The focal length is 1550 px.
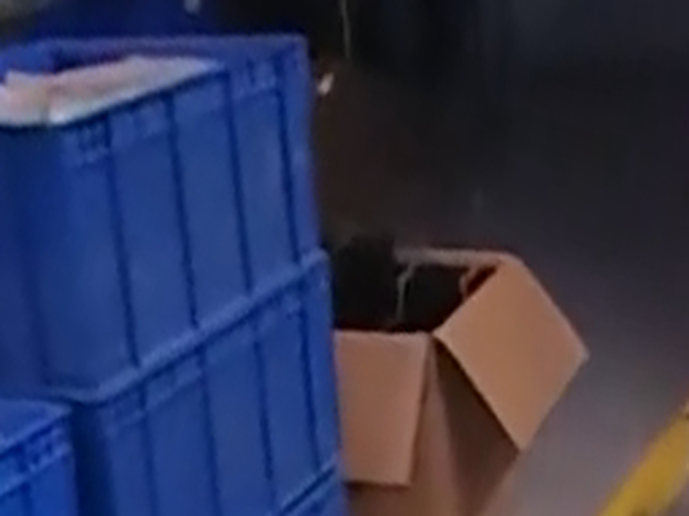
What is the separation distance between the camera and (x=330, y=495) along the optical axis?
1820 mm

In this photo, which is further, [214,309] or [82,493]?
[214,309]

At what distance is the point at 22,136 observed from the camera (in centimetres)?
136.2

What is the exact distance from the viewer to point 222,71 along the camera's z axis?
150.2 centimetres

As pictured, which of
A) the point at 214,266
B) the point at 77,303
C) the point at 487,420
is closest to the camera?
the point at 77,303

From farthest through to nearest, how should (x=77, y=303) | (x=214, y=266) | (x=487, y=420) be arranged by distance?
1. (x=487, y=420)
2. (x=214, y=266)
3. (x=77, y=303)

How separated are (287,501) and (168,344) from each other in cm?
32.7

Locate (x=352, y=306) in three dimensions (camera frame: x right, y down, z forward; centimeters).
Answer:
(1.1, 6.3, 202.4)

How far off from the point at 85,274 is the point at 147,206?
0.10 metres

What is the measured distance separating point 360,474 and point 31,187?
840 mm

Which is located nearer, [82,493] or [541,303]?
[82,493]

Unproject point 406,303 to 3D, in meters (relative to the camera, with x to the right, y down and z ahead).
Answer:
(0.085, 0.063, 2.120)

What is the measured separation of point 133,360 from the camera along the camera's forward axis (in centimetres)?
149.8

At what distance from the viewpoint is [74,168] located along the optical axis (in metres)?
1.37

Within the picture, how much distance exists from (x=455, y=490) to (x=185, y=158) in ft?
2.55

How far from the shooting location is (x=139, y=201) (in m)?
1.46

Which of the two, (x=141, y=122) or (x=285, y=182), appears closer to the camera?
(x=141, y=122)

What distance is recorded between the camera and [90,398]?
1447 mm

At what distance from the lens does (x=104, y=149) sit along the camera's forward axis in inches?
55.86

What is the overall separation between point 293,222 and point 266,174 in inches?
3.23

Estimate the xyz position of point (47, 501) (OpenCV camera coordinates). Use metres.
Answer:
(-0.278, 0.227, 1.454)

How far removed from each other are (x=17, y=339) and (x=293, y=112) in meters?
0.43

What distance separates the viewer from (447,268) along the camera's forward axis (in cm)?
223.4
